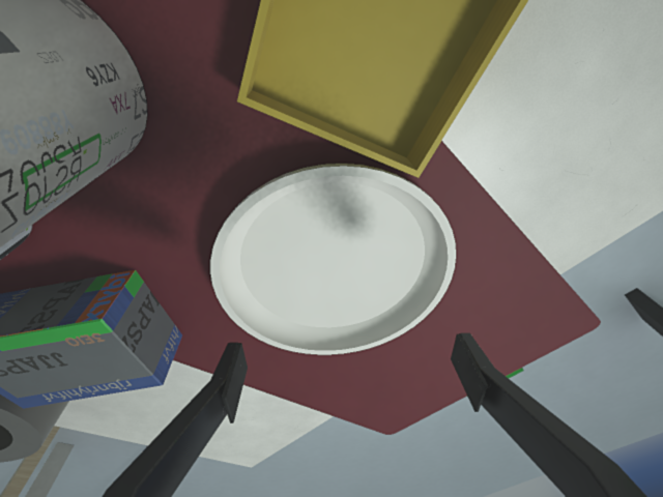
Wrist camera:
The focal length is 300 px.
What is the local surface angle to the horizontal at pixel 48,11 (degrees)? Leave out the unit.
90
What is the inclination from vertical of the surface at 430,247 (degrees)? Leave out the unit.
55
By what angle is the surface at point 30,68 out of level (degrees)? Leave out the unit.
90
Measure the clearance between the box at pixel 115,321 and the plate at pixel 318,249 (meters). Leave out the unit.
0.052
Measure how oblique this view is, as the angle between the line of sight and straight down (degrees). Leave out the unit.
36
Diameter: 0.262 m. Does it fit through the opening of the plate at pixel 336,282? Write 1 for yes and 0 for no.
0
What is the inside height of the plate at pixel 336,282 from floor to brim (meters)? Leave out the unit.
0.015
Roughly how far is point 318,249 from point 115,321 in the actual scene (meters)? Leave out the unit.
0.126
